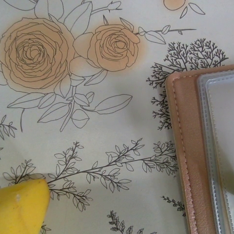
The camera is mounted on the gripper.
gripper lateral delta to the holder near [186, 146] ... right: 2.2 cm
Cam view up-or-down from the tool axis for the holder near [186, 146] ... up
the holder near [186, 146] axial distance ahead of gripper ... 0.9 cm
